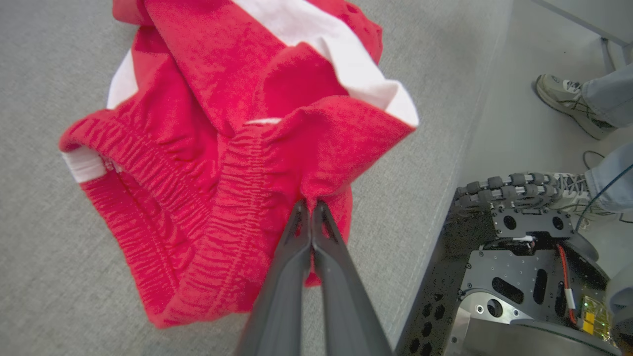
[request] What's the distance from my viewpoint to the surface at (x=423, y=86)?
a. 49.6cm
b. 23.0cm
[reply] b
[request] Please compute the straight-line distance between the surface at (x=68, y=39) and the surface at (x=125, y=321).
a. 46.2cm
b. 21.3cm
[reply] b
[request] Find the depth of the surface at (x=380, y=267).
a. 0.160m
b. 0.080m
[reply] a
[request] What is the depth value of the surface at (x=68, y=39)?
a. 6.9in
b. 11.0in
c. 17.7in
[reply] a
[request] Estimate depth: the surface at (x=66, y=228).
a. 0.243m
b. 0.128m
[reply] b
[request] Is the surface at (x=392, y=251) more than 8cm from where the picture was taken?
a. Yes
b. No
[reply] a
